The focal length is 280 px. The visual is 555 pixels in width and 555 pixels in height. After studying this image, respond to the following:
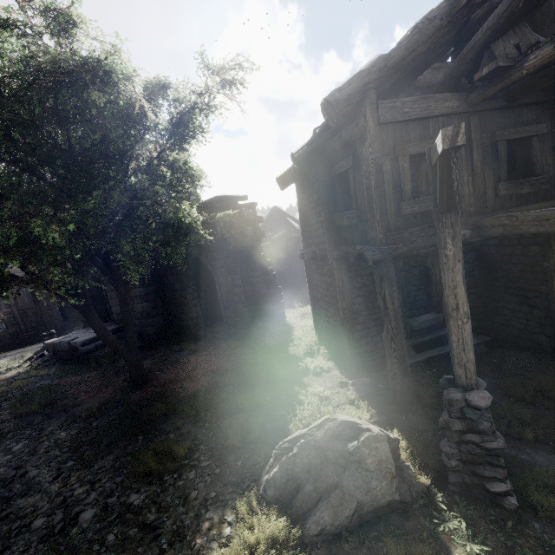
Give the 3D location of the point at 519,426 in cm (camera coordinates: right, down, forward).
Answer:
(470, 290, 540)

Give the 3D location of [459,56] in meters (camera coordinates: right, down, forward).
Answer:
(3.83, -4.65, 5.84)

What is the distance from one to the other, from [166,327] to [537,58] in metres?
16.0

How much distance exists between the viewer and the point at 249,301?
55.0ft

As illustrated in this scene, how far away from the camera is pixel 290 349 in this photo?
11.1 metres

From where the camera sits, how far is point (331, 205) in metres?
7.90

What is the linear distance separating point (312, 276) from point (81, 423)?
838 centimetres

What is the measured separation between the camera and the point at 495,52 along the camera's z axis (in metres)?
5.20

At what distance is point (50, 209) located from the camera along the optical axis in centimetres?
593

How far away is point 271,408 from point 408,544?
3985 millimetres

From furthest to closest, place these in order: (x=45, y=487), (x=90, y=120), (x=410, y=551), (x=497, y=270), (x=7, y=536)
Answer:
(x=497, y=270)
(x=90, y=120)
(x=45, y=487)
(x=7, y=536)
(x=410, y=551)

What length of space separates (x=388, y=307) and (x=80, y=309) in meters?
8.75

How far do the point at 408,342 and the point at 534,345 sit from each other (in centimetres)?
338

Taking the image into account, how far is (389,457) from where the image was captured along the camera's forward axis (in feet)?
13.1

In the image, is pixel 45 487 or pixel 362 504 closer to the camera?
pixel 362 504

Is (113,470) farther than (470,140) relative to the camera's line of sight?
No

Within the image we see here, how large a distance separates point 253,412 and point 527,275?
828 cm

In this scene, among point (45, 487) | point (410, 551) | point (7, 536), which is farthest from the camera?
point (45, 487)

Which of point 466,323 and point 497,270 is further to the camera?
point 497,270

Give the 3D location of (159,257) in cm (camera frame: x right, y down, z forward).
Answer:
(-625, -103, 1466)

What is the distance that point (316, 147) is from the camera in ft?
23.9

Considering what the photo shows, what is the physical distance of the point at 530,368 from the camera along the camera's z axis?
693 centimetres

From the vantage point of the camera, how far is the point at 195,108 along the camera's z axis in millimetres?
8586
